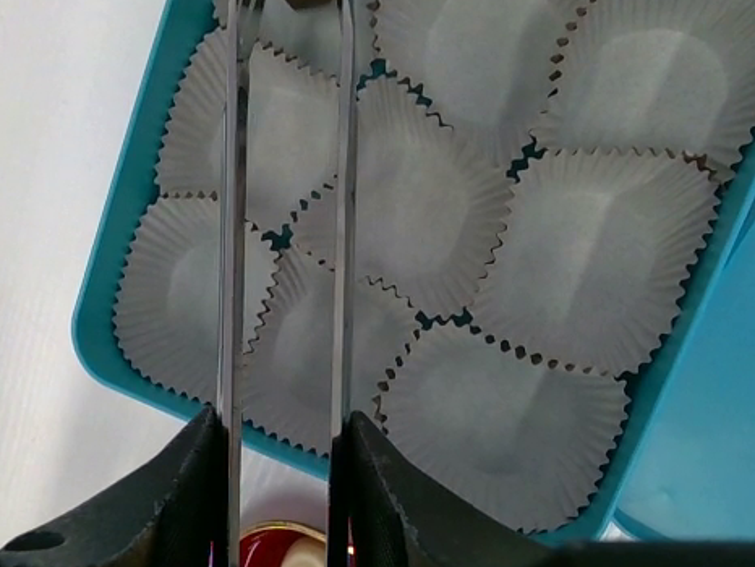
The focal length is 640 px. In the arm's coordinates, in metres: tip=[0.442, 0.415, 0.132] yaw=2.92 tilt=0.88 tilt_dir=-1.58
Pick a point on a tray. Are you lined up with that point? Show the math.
Tray: at (188, 7)
Where the gripper would land if lowered vertically: (354, 388)
Gap right in the image ≈ -0.050 m
Gap up in the image ≈ 0.133 m
Image right, in the arm's axes = (cos(yaw), sin(yaw)) = (cos(2.92), sin(2.92)) = (-0.976, 0.220)
Image up, in the arm's axes = (-sin(yaw), cos(yaw)) = (-0.220, -0.976)
Move = gap right × image right + gap up × image up = -0.050 × (-0.976, 0.220) + 0.133 × (-0.220, -0.976) = (0.020, -0.141) m
Goal = tip + move = (0.442, 0.415) + (0.020, -0.141) = (0.462, 0.274) m
Length of the move = √(0.020² + (-0.141)²) = 0.142 m
Lined up (within 0.02 m)? 0.142 ≥ 0.02, so no
